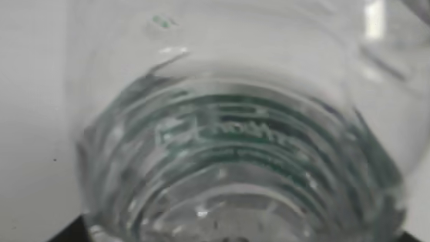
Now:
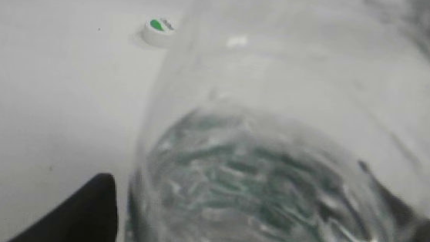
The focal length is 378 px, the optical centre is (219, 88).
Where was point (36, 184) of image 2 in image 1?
[38, 173]
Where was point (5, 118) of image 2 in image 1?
[5, 110]
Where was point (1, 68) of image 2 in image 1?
[1, 64]
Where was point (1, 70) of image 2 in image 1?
[0, 65]
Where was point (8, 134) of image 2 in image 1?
[8, 125]
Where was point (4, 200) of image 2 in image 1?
[5, 190]
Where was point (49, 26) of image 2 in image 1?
[49, 22]
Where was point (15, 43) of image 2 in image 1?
[15, 39]
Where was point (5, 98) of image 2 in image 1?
[5, 91]
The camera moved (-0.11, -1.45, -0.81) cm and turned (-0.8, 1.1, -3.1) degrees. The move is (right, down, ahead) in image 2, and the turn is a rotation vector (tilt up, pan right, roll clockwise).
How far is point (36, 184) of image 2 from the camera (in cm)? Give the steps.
In image 1: (38, 173)
Lens distortion: small
Corrected for the turn = (38, 173) rotated by (0.8, -1.1, 3.1) degrees = (25, 158)
Parallax in y = 158 - 184 = -26 px
Pixels from centre = 158 - 88 = 70 px
Depth = (focal length * move down - pixels from centre * move ahead) / parallax = (378 * (-1.45) - 70 * (-0.81)) / (-26) = (-548.1 - (-56.7)) / (-26) = -491.4 / (-26) = 18.9 cm
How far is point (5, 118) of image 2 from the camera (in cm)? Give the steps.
In image 1: (5, 110)
Lens distortion: small
Corrected for the turn = (5, 110) rotated by (0.8, -1.1, 3.1) degrees = (-5, 93)
Parallax in y = 93 - 118 = -25 px
Pixels from centre = 93 - 88 = 5 px
Depth = (focal length * move down - pixels from centre * move ahead) / parallax = (378 * (-1.45) - 5 * (-0.81)) / (-25) = (-548.1 - (-4.05)) / (-25) = -544.05 / (-25) = 21.8 cm
